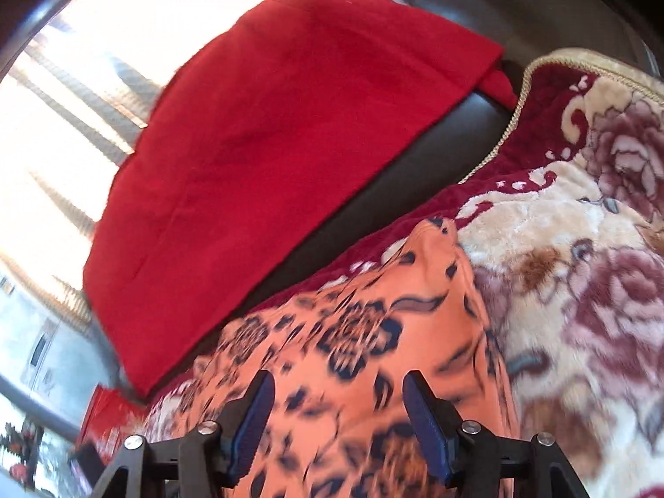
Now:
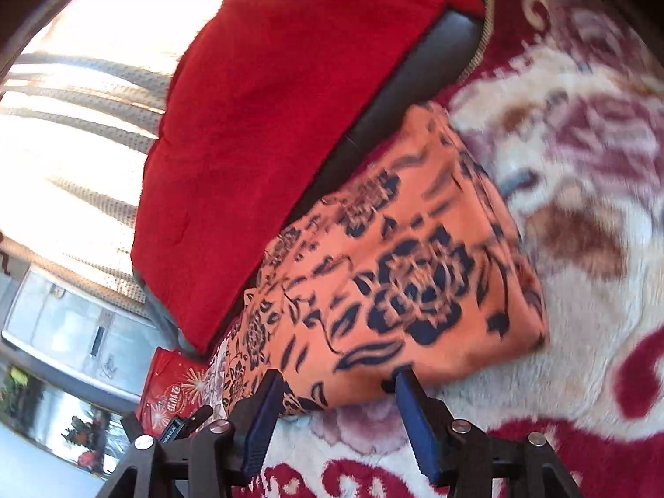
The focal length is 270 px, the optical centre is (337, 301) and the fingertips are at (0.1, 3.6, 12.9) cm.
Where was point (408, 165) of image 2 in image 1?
[414, 310]
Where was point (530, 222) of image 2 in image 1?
[529, 413]
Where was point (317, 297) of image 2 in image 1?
[294, 440]
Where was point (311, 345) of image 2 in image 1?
[286, 494]
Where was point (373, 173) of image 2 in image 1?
[366, 294]
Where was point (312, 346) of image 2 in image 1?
[288, 497]
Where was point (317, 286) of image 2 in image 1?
[294, 428]
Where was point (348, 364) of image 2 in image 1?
out of view
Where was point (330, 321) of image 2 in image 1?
[310, 480]
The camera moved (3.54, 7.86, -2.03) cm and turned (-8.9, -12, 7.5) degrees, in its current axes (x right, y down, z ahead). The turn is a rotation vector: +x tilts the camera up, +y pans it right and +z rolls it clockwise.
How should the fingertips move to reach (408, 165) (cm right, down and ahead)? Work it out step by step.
Same point in image 1: (414, 310)
Lens distortion: too large to triangulate
Depth by eye ≈ 18.8 cm
Right of the camera ≈ 5.6 cm
Down from the camera ≈ -10.7 cm
Offset = (right, down, depth) − fingertips = (5.6, -10.7, 18.8) − (0.1, 3.6, 12.9) = (5.5, -14.3, 5.9) cm
Is that point where the fingertips would close? no
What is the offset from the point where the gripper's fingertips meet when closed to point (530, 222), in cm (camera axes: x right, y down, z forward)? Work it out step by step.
Same point in image 1: (529, 413)
Lens distortion: too large to triangulate
Depth by eye ≈ 12.1 cm
Right of the camera ≈ 11.1 cm
Down from the camera ≈ -4.5 cm
Offset = (right, down, depth) − fingertips = (11.1, -4.5, 12.1) − (0.1, 3.6, 12.9) = (11.0, -8.1, -0.8) cm
Is that point where the fingertips would close? no
